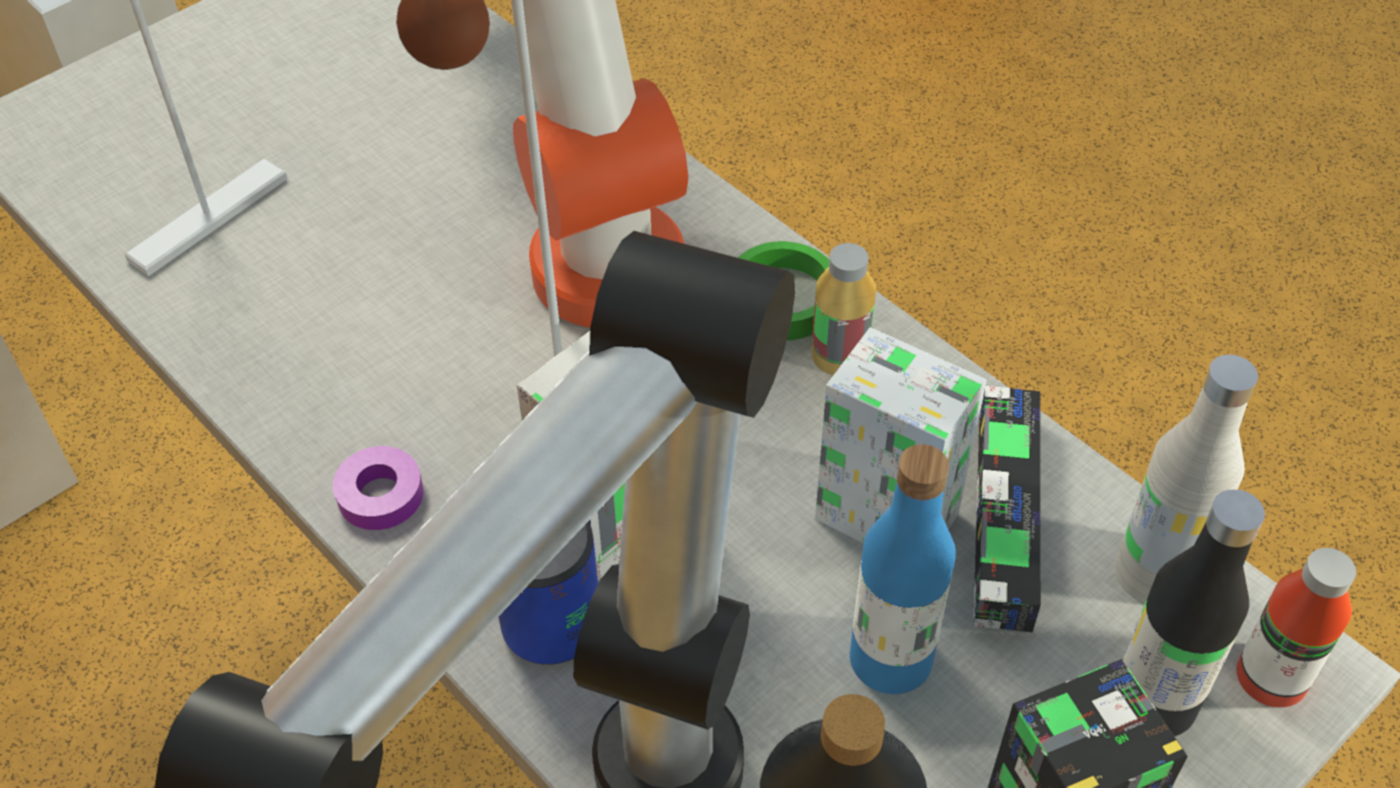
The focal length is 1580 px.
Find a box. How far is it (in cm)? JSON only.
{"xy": [1008, 511], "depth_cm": 116.9}
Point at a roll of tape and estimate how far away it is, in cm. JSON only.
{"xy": [384, 505], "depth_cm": 120.0}
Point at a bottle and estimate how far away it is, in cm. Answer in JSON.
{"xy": [1187, 476], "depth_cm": 105.0}
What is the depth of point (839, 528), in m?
1.20
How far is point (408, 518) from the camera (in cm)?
121.5
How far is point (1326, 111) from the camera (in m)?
2.82
